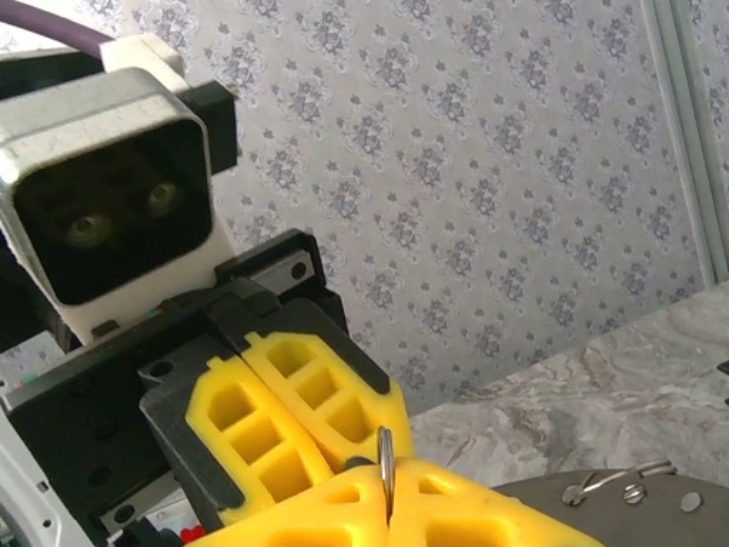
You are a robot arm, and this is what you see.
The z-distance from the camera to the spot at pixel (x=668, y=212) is seventy-eight centimetres.
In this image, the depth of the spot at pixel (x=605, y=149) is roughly seventy-five centimetres.
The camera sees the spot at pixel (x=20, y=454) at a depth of forty-two centimetres.
